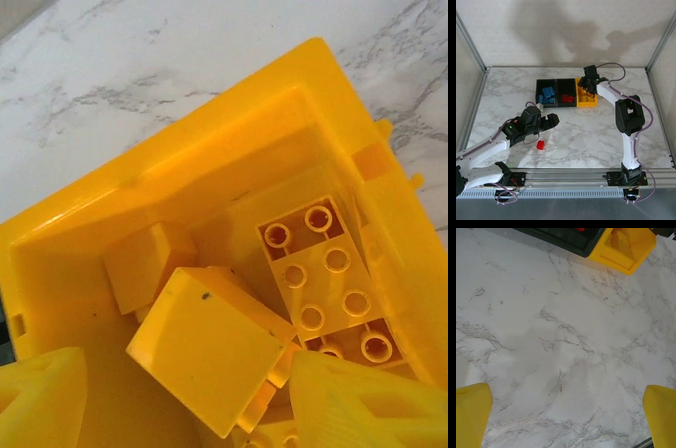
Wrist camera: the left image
wrist-cam fingertip alignment to the yellow bin located at (57, 270) ... Left 5 centimeters, up 0 centimeters.
gripper advance to level with the tilted yellow lego located at (210, 358) ... 2 centimeters.
estimated depth of the yellow bin located at (57, 270) ... 13 centimeters.
